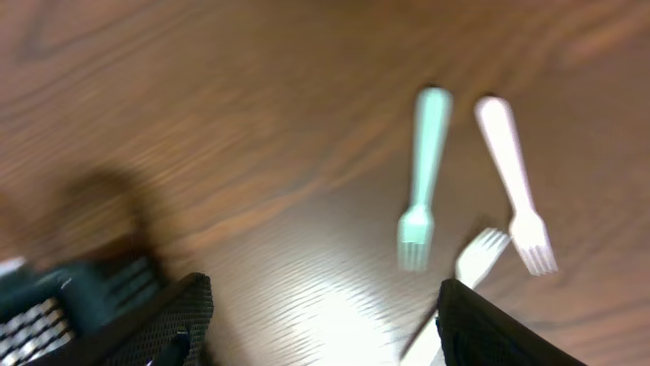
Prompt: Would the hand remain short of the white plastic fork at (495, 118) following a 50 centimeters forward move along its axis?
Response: nope

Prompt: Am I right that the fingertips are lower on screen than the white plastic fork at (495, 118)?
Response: Yep.

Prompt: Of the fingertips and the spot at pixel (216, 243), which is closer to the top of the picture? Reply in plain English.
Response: The spot at pixel (216, 243) is closer to the top edge than the fingertips.

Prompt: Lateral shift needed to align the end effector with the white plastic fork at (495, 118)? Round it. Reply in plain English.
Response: Centering the tool tip on the white plastic fork at (495, 118) calls for a sideways translation of 15 centimeters to the right.

